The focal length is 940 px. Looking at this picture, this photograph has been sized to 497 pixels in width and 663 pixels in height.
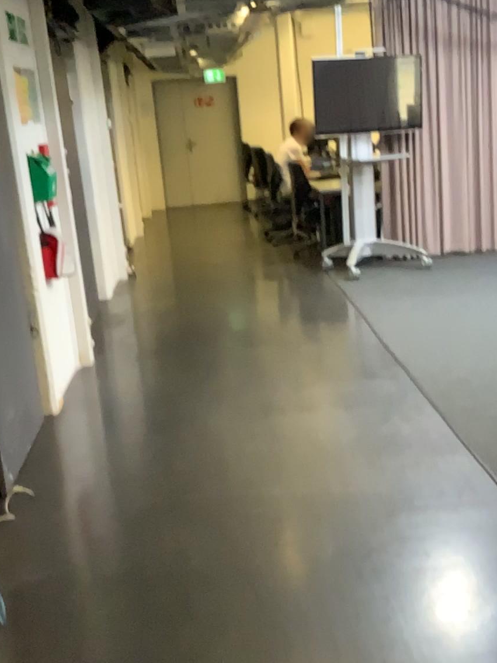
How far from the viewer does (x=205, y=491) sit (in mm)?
3995

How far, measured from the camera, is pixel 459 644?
2.70 meters

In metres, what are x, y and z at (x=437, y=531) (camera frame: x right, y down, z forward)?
(0.70, 0.74, 3.44)

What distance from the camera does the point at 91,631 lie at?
2.97m

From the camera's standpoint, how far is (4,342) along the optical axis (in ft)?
13.6

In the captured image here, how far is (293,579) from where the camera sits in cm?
318

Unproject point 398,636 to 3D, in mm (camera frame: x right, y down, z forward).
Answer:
(450, 914, 2774)

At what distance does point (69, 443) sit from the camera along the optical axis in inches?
186

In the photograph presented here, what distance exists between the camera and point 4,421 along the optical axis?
13.3 ft

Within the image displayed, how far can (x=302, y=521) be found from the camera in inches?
142

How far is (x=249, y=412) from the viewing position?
4.98 m

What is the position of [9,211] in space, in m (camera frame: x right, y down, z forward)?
(-1.11, -0.56, 4.44)
